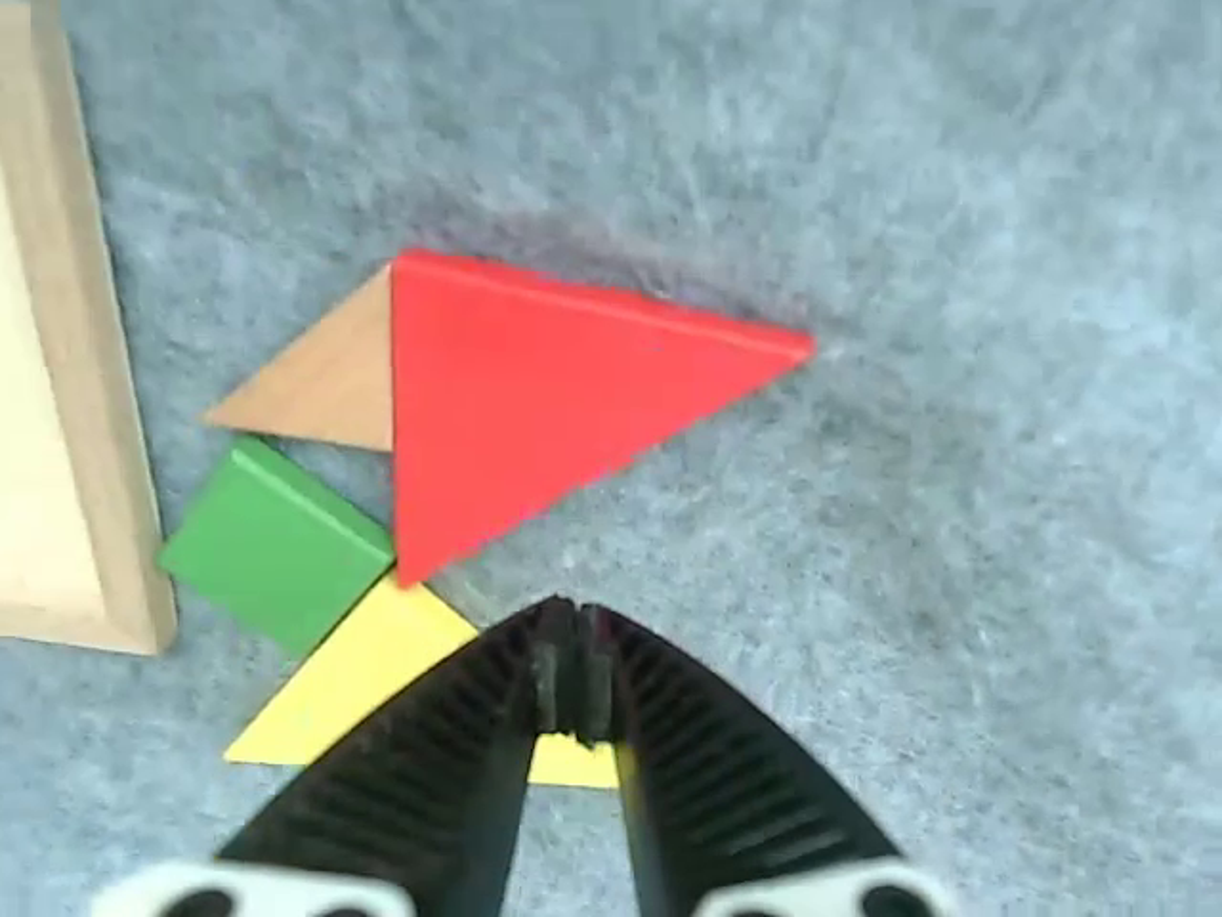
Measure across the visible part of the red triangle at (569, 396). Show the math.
Real span ≈ 4.2 cm
Opposite edges: (494, 263), (612, 471)
Apparent span = √((612 - 494)² + (471 - 263)²) = 239 px
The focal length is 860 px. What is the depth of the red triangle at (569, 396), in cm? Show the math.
Distance from the camera = focal length · real span / apparent span = 860 · 4.2 / 239 = 15.1 cm
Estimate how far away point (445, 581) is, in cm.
18.1
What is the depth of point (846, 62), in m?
0.130
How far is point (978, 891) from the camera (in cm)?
21.7
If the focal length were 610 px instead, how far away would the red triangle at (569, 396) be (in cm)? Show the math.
Distance from the camera = focal length · real span / apparent span = 610 · 4.2 / 239 = 10.7 cm
